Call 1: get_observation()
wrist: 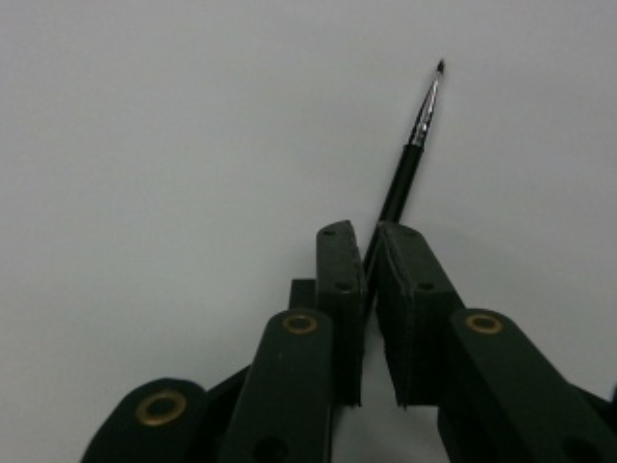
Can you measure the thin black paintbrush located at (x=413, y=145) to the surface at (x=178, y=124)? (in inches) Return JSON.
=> {"result_in": 2.9}
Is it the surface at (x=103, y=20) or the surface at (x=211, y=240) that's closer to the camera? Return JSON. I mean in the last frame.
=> {"result": "surface at (x=211, y=240)"}
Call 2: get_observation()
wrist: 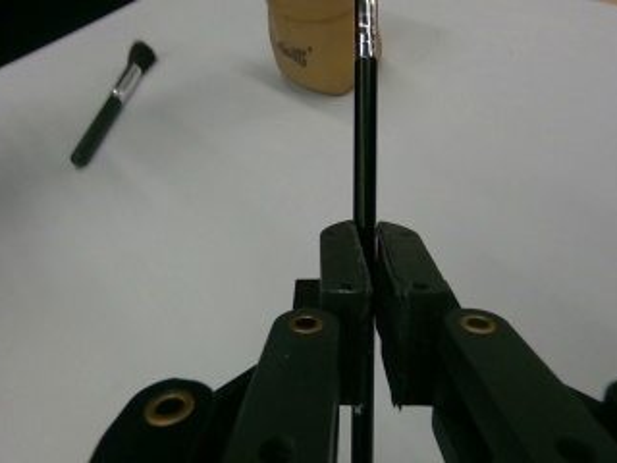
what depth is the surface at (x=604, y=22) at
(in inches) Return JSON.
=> {"result_in": 11.8}
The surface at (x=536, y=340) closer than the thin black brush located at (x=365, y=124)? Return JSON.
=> {"result": false}
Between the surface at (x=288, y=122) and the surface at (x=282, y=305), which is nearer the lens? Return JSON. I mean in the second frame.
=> {"result": "surface at (x=282, y=305)"}
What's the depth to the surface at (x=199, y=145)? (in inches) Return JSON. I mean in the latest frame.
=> {"result_in": 12.2}
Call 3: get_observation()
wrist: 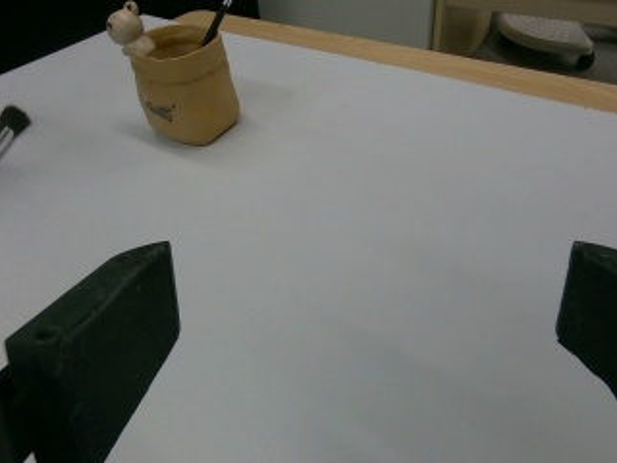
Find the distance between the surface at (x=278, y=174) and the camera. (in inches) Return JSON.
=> {"result_in": 12.8}
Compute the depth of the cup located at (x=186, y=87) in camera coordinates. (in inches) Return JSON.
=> {"result_in": 13.0}
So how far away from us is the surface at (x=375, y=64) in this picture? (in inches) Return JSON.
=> {"result_in": 17.4}
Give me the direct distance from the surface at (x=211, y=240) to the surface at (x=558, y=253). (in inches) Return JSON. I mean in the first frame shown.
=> {"result_in": 3.8}
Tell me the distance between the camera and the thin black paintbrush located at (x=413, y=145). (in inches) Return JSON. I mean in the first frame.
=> {"result_in": 5.0}
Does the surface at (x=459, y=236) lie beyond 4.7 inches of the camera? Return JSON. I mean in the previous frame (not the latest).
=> {"result": true}
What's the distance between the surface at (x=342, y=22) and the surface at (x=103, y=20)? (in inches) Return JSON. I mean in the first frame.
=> {"result_in": 3.3}
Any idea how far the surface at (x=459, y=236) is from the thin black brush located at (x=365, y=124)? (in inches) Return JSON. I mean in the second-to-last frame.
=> {"result_in": 5.9}
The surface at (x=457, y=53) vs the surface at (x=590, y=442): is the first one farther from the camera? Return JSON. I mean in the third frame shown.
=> {"result": true}
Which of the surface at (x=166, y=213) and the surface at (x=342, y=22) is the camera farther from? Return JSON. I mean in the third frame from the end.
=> {"result": "surface at (x=342, y=22)"}
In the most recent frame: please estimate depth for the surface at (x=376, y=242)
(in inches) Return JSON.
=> {"result_in": 10.4}
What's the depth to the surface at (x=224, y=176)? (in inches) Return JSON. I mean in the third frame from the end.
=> {"result_in": 5.0}
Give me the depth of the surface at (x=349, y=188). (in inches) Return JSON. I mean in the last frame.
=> {"result_in": 12.0}
